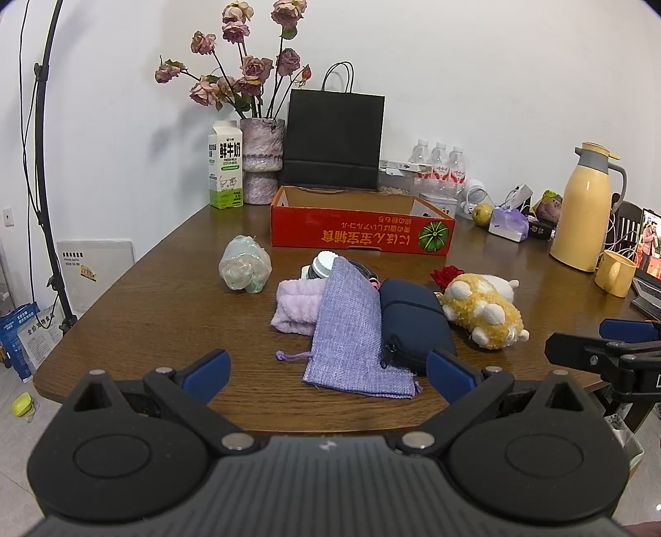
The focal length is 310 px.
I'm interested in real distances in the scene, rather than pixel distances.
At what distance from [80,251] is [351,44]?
4.061 ft

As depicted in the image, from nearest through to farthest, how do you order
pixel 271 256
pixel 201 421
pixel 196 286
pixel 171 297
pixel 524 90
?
pixel 201 421 → pixel 171 297 → pixel 196 286 → pixel 271 256 → pixel 524 90

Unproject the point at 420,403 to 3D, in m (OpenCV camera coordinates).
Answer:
(0.074, 0.105, 0.228)

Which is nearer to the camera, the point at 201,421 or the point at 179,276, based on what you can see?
the point at 201,421

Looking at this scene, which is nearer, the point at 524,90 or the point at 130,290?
the point at 130,290

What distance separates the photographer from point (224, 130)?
0.699 m

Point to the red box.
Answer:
(362,231)

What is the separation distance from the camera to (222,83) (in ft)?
2.206

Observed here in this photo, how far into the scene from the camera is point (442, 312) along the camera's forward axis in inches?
12.27

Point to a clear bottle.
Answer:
(245,271)

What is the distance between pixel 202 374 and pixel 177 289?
0.298 metres

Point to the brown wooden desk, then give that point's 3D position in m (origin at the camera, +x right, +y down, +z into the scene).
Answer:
(136,314), at (-0.223, 0.046, 0.306)

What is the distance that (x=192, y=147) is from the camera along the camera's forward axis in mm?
845

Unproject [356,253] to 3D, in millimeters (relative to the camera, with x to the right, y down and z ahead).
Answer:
(47, -37, 523)

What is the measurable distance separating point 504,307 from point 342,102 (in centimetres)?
68.2

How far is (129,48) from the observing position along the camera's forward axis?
2.172 feet

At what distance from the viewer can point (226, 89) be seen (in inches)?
26.45

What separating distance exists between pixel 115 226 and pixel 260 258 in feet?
2.997

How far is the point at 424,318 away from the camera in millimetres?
285

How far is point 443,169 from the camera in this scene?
873 millimetres
